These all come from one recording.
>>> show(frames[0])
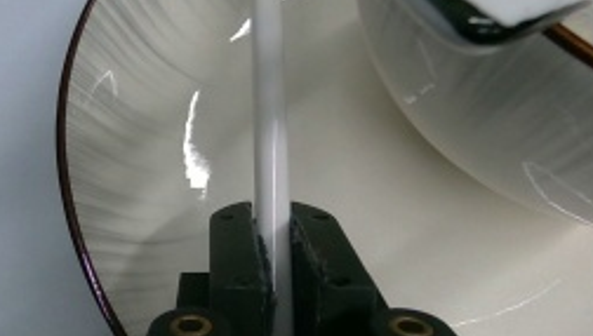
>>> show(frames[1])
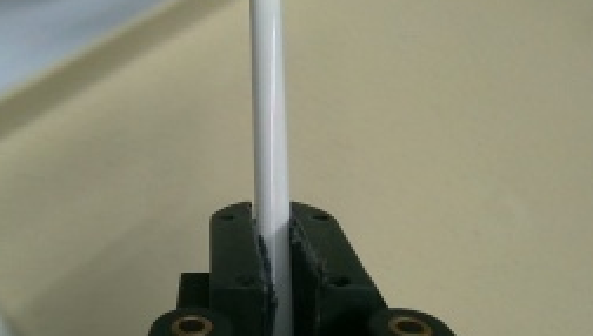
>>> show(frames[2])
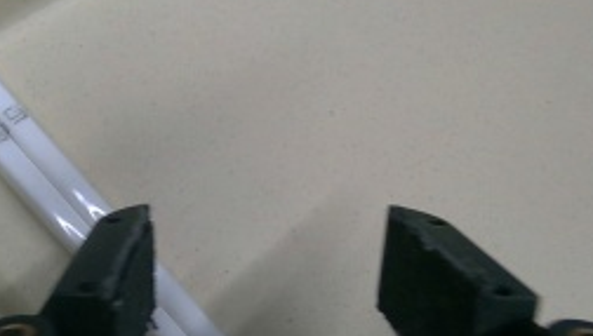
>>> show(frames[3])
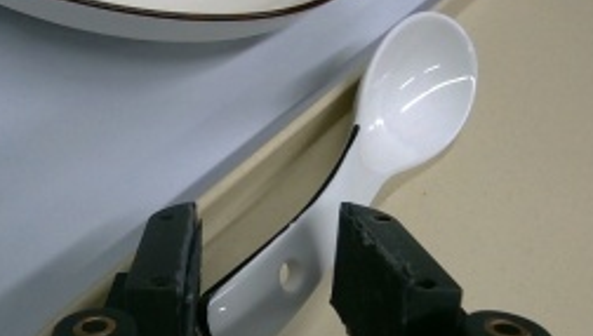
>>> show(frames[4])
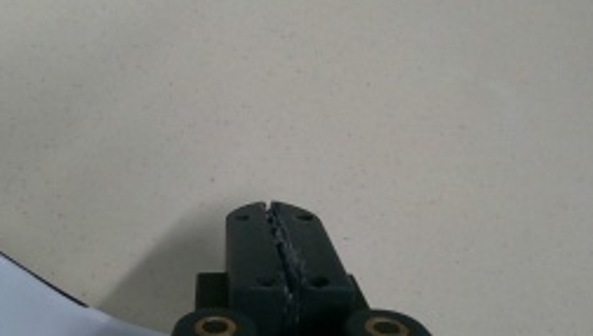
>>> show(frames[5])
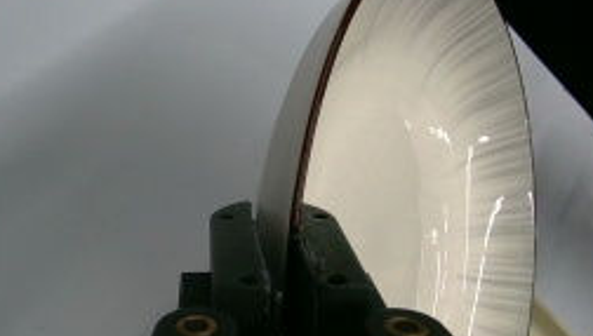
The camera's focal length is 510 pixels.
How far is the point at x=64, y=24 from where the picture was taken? 22.8 centimetres
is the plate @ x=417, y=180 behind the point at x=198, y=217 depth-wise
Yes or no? no
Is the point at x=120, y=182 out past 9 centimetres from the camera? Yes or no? yes
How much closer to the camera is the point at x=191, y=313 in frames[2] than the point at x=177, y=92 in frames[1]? 6.4 centimetres
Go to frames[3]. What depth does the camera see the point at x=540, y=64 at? 24.9 centimetres
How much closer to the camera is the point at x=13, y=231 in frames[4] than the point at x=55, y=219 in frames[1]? 4.8 centimetres
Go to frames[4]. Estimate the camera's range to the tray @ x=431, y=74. 16.3 centimetres
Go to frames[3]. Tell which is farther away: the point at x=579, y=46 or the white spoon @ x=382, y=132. the point at x=579, y=46
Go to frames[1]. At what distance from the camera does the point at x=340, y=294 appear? 7.2 centimetres
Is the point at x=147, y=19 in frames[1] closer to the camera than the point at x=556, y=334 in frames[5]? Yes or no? yes
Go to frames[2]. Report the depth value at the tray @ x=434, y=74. 18.2 centimetres
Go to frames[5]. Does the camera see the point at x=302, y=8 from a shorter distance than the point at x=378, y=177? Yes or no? no
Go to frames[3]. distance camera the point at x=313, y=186 15.5 centimetres
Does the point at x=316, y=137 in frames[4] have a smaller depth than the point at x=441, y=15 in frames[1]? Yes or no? yes
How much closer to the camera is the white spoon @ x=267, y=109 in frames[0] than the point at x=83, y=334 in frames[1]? 2.7 centimetres
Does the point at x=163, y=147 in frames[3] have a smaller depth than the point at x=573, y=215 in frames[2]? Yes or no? yes
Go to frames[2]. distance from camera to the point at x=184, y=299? 12.1 centimetres
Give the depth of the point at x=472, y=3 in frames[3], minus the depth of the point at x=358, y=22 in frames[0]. 9.3 centimetres
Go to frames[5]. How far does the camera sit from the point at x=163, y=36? 25.7 centimetres
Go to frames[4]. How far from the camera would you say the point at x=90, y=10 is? 12.8 centimetres
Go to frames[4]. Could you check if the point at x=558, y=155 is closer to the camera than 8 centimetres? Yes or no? no
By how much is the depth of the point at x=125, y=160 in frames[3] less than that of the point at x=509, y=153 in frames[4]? 2.4 centimetres
